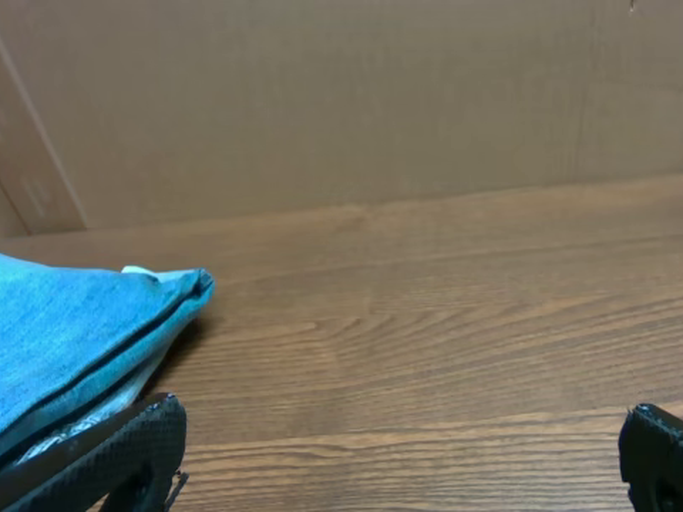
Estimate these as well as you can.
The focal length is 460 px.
**Question:** Q: lateral offset of the royal blue garment located at (x=61, y=332) from the end effector's fingertips.
A. right: 9.7 in B. left: 9.7 in
**Answer:** B

**Question:** If the end effector travels 5 in straight along where it's pointed, does it stop short of the royal blue garment located at (x=61, y=332)?
A. Yes B. No
**Answer:** A

